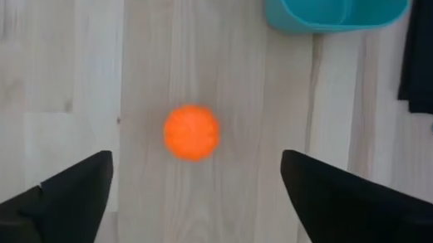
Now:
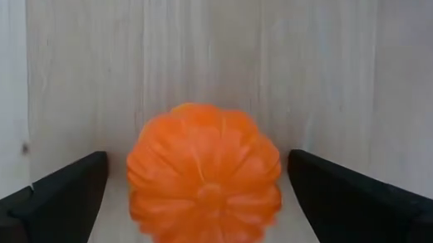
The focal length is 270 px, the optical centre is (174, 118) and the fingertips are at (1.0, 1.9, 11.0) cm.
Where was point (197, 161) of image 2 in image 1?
[191, 125]
